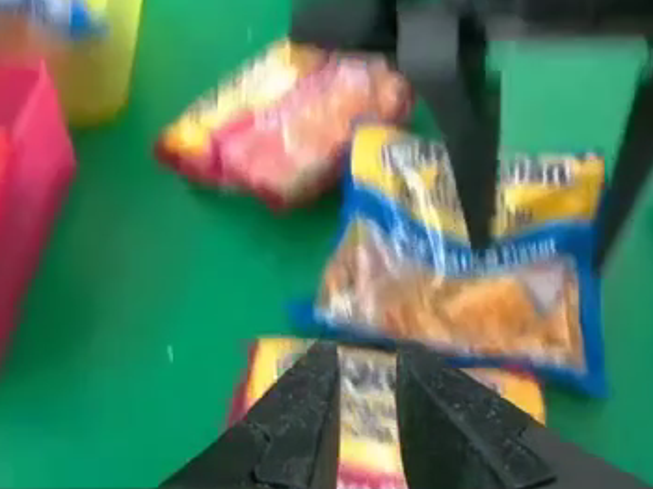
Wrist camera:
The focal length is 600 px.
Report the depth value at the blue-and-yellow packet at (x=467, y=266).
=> Depth: 293 millimeters.
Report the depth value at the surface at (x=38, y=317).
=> Depth: 319 millimeters.
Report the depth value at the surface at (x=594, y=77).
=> Depth: 403 millimeters.
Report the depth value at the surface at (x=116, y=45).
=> Depth: 407 millimeters.
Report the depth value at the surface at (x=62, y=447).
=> Depth: 277 millimeters.
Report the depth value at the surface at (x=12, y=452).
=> Depth: 277 millimeters.
